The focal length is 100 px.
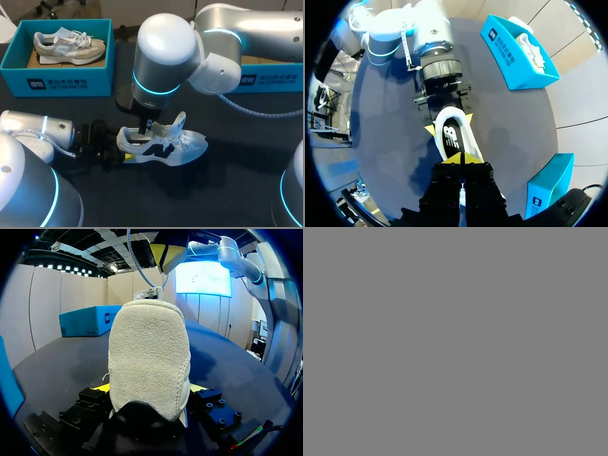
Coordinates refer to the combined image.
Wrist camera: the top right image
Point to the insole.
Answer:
[451, 137]

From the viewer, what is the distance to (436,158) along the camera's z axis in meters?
0.250

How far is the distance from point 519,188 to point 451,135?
0.375m

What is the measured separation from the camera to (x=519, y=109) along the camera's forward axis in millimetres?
345

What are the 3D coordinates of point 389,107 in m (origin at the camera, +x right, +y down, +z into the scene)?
(-0.228, -0.027, 0.244)

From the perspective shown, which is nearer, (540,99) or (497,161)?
(497,161)

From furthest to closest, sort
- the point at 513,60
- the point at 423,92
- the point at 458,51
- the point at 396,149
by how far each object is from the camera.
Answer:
the point at 458,51 > the point at 513,60 > the point at 396,149 > the point at 423,92

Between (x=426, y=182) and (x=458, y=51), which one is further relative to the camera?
(x=458, y=51)

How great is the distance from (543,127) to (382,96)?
0.674m

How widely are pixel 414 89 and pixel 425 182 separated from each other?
11.08 inches

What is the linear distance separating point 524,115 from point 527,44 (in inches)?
15.01

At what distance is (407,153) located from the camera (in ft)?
0.770

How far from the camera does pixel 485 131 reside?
0.973 feet

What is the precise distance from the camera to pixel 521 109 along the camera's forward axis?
1.143 ft

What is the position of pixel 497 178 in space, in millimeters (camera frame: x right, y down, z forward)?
(113, 208, 275)

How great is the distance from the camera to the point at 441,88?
192mm

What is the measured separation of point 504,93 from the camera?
34.1cm

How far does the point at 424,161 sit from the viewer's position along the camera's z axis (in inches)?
9.47
